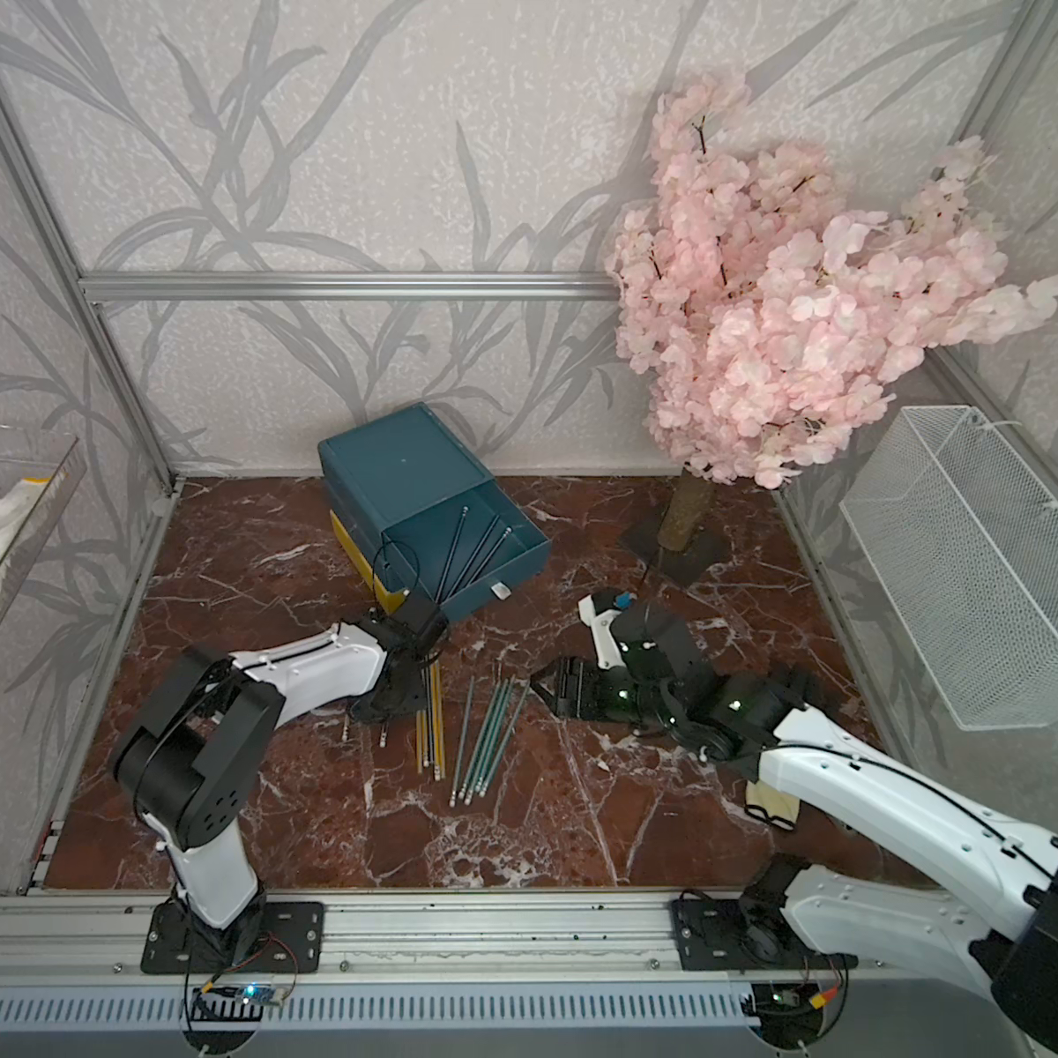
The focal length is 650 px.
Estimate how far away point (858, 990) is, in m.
0.72
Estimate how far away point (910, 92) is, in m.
0.79
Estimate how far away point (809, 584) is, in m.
1.09
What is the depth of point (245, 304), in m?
1.01
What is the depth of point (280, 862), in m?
0.81
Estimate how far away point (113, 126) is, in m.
0.81
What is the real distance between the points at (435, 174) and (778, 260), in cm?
46.4
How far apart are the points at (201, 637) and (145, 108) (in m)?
0.72
